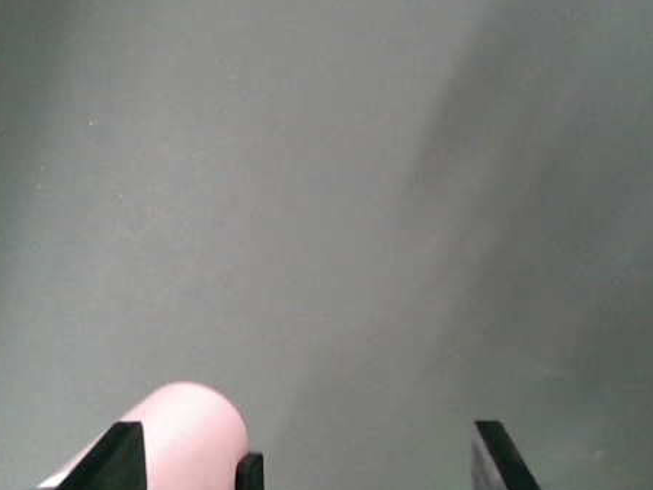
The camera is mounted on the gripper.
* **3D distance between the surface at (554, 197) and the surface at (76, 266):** 53.7 cm.
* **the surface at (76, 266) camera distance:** 64.8 cm.
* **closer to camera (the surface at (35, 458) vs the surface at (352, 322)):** The surface at (352, 322).
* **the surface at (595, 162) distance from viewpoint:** 57.2 cm.
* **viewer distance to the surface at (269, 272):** 63.7 cm.
